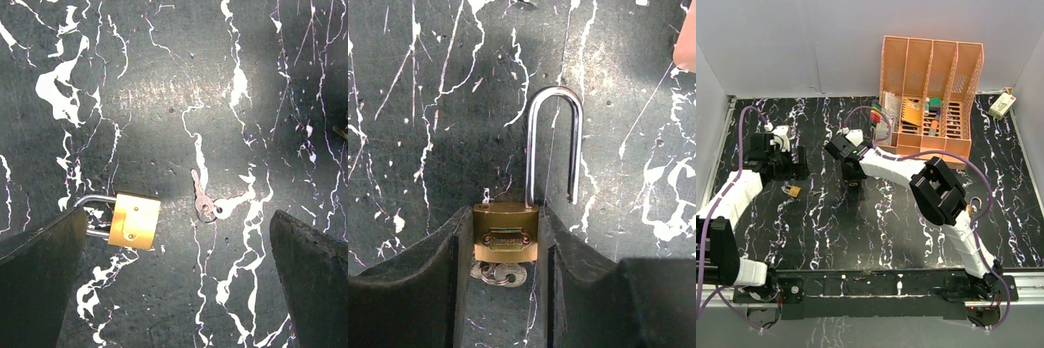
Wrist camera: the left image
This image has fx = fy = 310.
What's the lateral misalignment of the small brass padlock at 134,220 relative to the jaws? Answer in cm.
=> left: 3.0
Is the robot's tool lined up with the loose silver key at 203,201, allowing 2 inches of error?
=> no
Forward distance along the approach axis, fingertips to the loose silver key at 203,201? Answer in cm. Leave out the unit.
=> 5.6
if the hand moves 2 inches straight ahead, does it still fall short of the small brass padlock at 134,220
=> no
